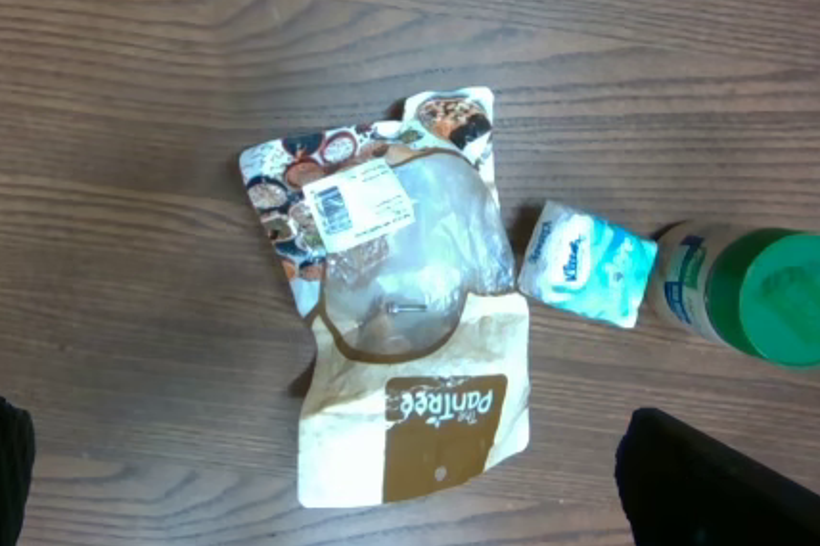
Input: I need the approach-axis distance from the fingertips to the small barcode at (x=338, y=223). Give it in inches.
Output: approx. 8.3 inches
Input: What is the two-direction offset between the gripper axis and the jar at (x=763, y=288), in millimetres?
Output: 211 millimetres to the right, then 89 millimetres down
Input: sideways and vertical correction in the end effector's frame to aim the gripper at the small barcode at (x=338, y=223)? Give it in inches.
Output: 0.4 inches to the right, then 2.8 inches down
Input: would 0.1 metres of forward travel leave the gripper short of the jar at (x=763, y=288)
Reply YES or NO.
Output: YES
